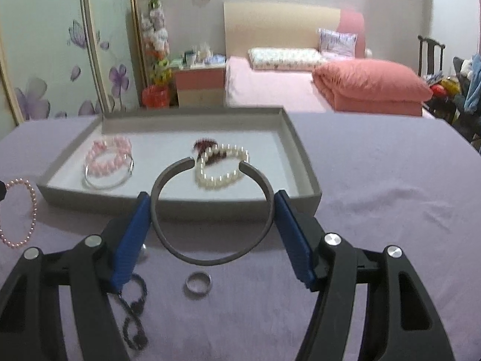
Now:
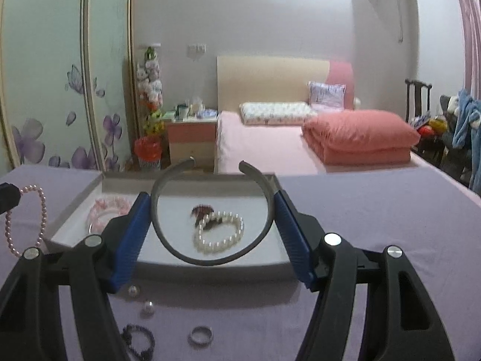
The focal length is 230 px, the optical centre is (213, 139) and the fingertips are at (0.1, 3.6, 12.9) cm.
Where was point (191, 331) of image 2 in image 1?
[187, 278]
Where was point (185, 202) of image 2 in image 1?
[187, 137]
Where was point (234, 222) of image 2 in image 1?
[239, 156]
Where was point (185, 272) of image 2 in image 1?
[182, 211]
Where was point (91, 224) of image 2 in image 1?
[88, 166]
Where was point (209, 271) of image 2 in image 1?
[209, 211]
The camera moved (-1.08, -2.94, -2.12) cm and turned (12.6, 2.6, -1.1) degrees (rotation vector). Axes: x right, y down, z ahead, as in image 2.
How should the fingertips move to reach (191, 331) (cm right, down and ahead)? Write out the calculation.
Same point in image 1: (187, 278)
Lens distortion: too large to triangulate
Estimated depth ≈ 15.4 cm
Right of the camera ≈ -2.0 cm
Down from the camera ≈ 17.7 cm
Offset = (right, down, depth) - fingertips = (-2.0, 17.7, 15.4) - (0.1, 3.6, 12.9) = (-2.1, 14.1, 2.5) cm
Between the fingers? no
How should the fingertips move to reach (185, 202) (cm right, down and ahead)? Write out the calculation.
Same point in image 1: (187, 137)
Lens distortion: too large to triangulate
Estimated depth ≈ 37.0 cm
Right of the camera ≈ -4.7 cm
Down from the camera ≈ 10.5 cm
Offset = (right, down, depth) - fingertips = (-4.7, 10.5, 37.0) - (0.1, 3.6, 12.9) = (-4.8, 6.9, 24.1) cm
Between the fingers? no
